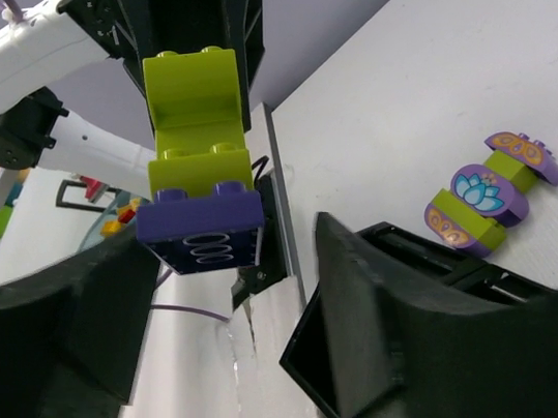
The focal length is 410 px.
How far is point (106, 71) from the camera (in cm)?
75.6
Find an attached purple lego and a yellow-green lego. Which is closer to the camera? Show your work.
Attached purple lego: at (529, 153), depth ≈ 34.8 cm
Yellow-green lego: at (194, 92), depth ≈ 13.8 cm
Comparison: 13.8 < 34.8
Closer: yellow-green lego
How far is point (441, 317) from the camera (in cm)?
4.7
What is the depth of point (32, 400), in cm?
6.5
